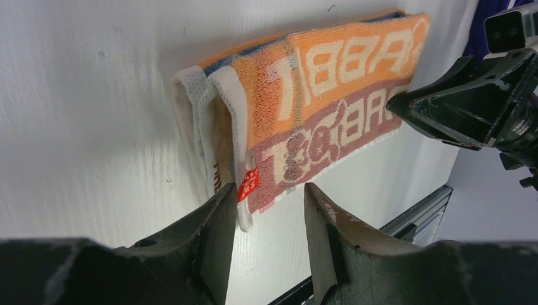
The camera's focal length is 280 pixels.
the towel at (290, 96) ahead of fingertips along the tool axis (mm):
68
left or right from the jaws to the towel at (290, 96):
right
